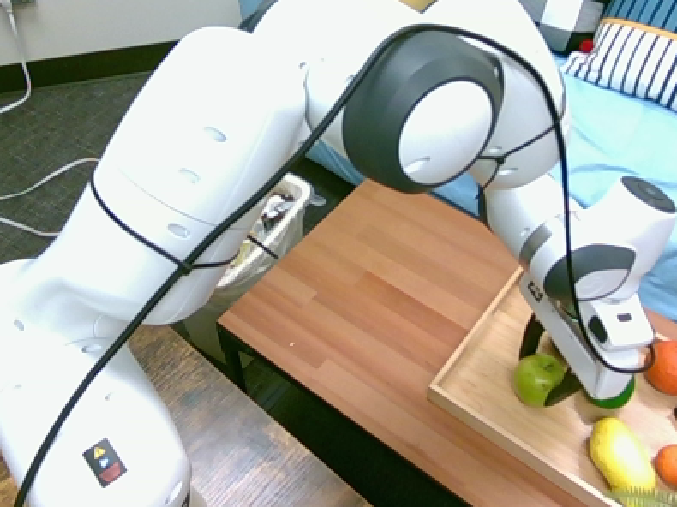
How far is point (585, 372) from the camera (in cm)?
83.6
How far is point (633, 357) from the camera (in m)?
0.794
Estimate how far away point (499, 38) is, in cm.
47.8
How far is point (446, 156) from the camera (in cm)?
41.0
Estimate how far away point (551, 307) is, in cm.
89.9
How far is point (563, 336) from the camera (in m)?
0.876
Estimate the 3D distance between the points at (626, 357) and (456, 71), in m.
0.546
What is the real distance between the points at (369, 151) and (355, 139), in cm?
1.3
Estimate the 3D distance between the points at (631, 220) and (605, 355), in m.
0.172
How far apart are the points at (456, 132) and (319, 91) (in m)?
0.095
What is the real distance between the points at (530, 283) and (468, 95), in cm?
60.3
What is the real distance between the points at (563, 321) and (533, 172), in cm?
38.1
